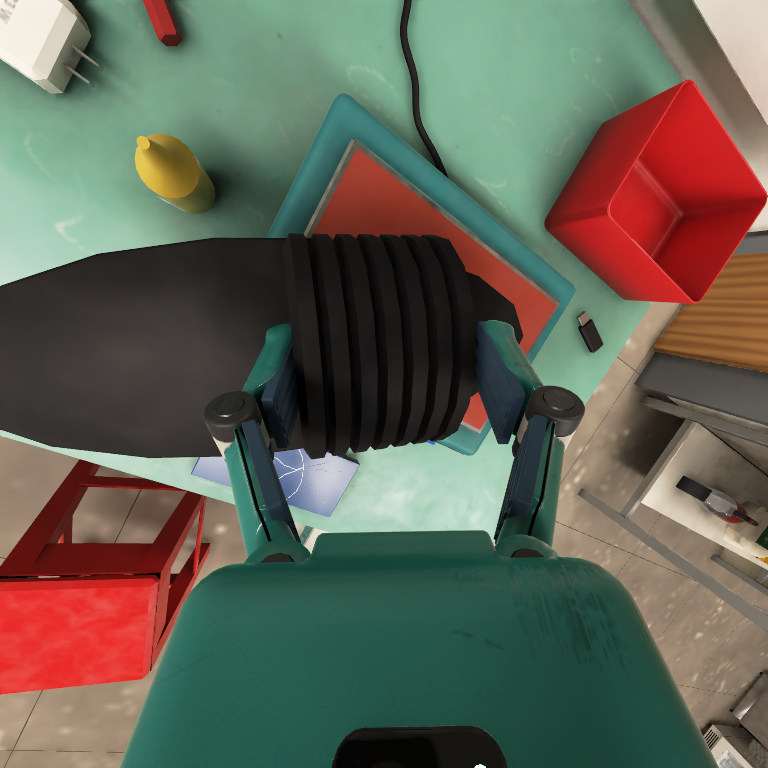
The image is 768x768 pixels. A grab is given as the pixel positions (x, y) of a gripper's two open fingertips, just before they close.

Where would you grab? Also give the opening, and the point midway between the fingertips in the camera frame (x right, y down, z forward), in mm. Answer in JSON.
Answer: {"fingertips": [[571, 311], [600, 351]], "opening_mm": 74, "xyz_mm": [245, -63, 411]}

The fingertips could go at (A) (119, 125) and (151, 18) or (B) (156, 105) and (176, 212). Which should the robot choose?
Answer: B

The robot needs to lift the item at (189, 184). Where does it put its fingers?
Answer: [[141, 187], [187, 139]]

